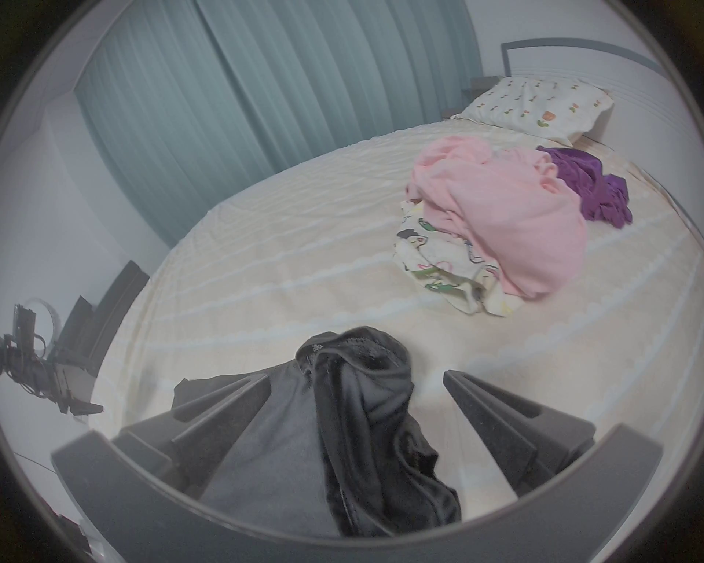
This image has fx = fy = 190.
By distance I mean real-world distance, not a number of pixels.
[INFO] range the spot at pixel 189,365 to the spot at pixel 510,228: 42.4 cm
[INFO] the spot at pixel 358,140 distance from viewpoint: 111.3 cm
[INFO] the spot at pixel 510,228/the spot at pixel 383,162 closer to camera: The spot at pixel 510,228
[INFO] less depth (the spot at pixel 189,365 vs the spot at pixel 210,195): The spot at pixel 189,365
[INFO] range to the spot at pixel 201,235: 68.8 cm
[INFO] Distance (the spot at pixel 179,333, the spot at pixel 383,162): 66.0 cm
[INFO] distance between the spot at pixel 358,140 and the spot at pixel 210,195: 133.0 cm
